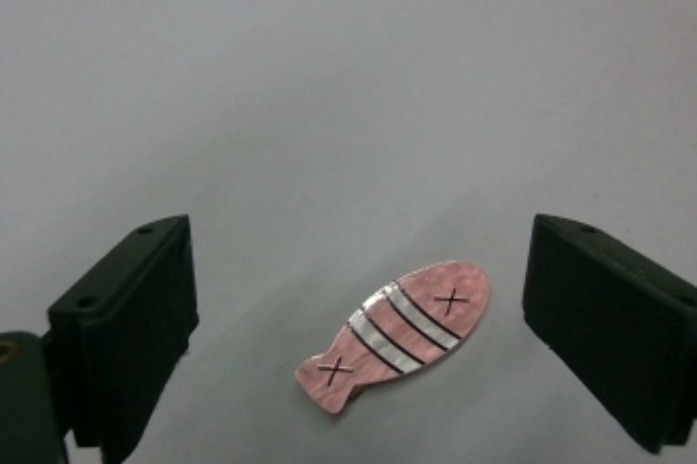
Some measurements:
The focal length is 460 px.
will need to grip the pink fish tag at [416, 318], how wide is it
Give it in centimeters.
2.2cm.
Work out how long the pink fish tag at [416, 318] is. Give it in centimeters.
5.9cm.
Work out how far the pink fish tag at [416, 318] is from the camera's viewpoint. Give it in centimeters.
12.6cm.
